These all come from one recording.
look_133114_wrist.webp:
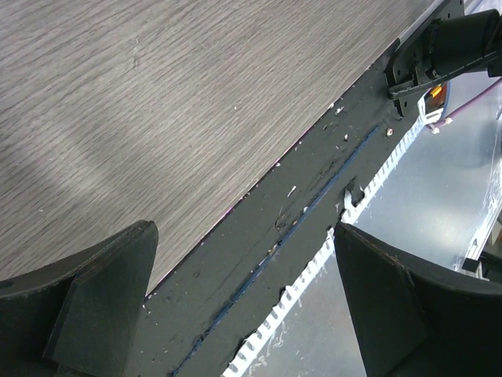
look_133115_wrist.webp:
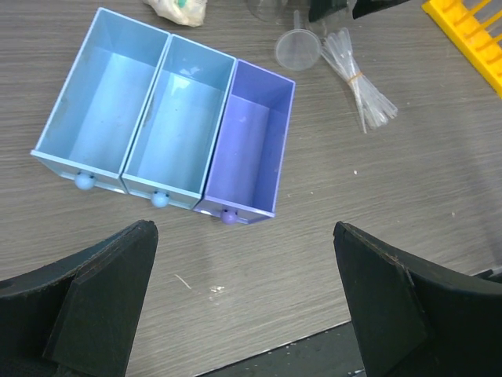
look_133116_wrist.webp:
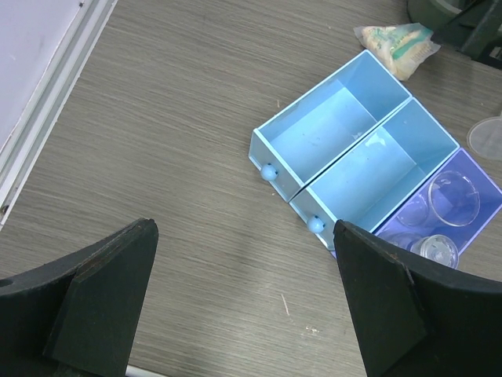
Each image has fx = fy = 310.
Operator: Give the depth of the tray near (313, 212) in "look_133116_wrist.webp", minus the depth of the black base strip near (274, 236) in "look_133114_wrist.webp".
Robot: 5.3 centimetres
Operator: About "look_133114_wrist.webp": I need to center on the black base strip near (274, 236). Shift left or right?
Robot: right
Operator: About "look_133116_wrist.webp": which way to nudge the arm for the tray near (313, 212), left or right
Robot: right
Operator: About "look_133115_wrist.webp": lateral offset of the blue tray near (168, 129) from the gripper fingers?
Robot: 9.6 centimetres left
